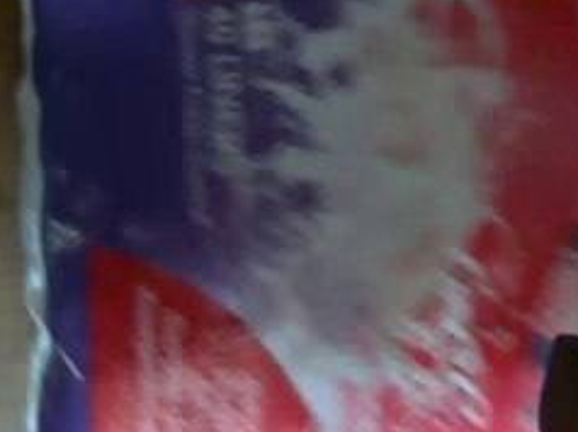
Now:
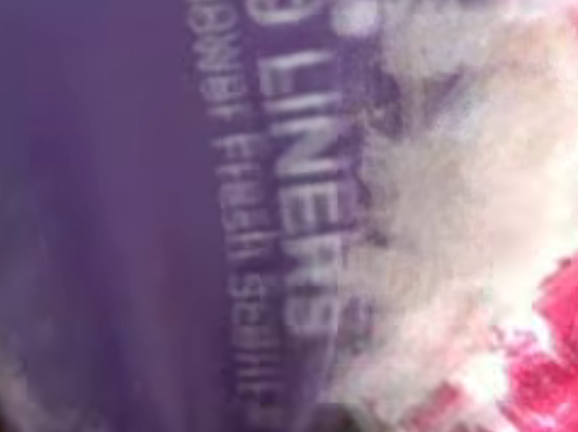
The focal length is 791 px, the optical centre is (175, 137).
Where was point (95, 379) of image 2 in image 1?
moved
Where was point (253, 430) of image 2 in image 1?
moved
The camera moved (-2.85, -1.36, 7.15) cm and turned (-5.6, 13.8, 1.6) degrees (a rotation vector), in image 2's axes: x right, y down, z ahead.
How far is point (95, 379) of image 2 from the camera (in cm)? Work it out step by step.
Match in image 1: it moved, so can't triangulate
Depth: about 6.7 cm
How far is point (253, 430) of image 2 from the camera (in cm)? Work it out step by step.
Match in image 1: it moved, so can't triangulate
Depth: about 7.0 cm
